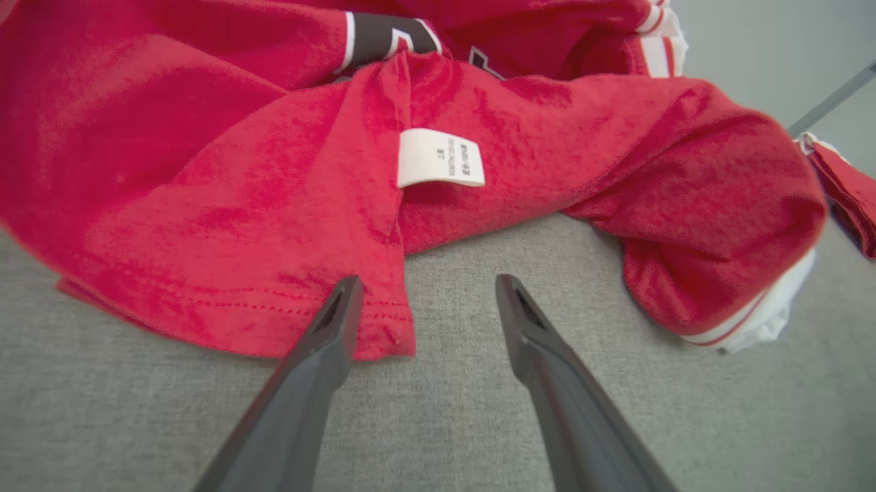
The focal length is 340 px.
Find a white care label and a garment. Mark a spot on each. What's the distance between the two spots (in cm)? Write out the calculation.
White care label: pixel (439, 156), depth ~ 11.9 cm
Garment: pixel (172, 168), depth ~ 11.4 cm
Difference in the image plane ~ 9.3 cm
Depth difference = 11.9 - 11.4 = 0.5 cm
Total distance = sqrt(difference in the image plane**2 + depth difference**2) = sqrt(9.3**2 + 0.5**2) = 9.3 cm
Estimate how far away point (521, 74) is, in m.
0.19
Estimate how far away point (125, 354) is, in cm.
9.9
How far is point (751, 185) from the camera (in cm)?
13.0
